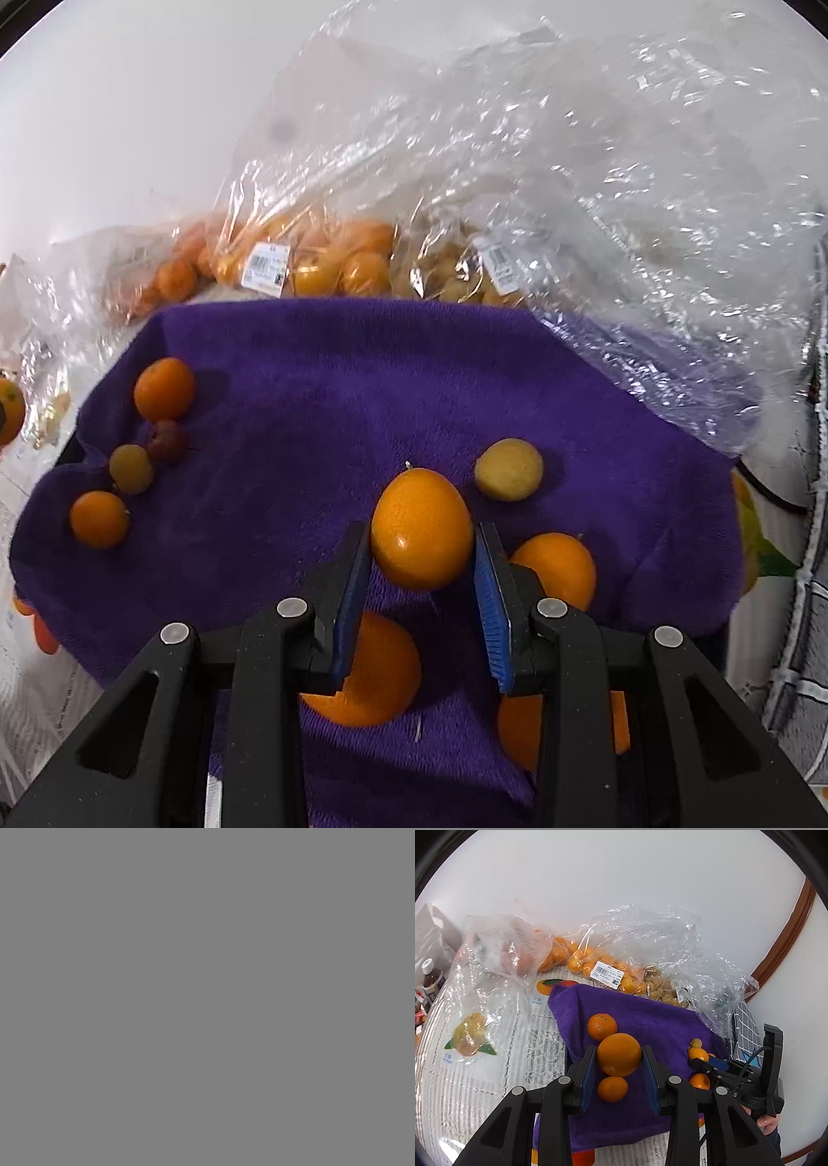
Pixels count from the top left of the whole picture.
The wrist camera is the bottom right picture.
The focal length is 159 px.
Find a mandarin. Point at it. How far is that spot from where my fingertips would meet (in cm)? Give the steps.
Where the fingertips would meet: pixel (618, 1050), depth ≈ 13.1 cm
Mandarin: pixel (602, 1027), depth ≈ 20.7 cm
Ahead = object depth − fingertip depth = 20.7 − 13.1 = 7.6 cm
Right of the fingertips ≈ -2.2 cm
Down from the fingertips ≈ -1.1 cm
Total distance = √(ahead² + right² + down²) = √(7.6² + (-2.2)² + (-1.1)²) = 8.0 cm
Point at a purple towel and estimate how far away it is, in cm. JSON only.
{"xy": [647, 1016], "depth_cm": 29.0}
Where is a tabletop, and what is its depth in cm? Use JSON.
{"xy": [492, 1062], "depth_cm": 14.0}
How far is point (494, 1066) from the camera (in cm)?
13.9
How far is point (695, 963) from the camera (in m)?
0.328
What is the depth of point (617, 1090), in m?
0.161
